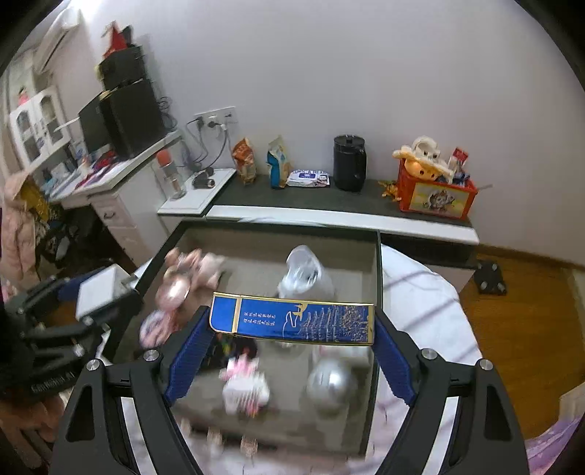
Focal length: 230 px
> Say how far pixel (170, 280) is from the box at (278, 228). No need to be exact.
about 0.15m
> Can you see whether the silver ball at (331, 382) or pixel (263, 110) is farther from the camera?
pixel (263, 110)
> Which has the lower depth value, the box at (278, 228) or the desk at (109, 182)?
the box
> I'm checking: pixel (410, 379) further than 0.1m from the camera?
nope
> Measure the desk at (109, 182) to the silver ball at (331, 382), straight line. No need to be exact.
about 1.01m
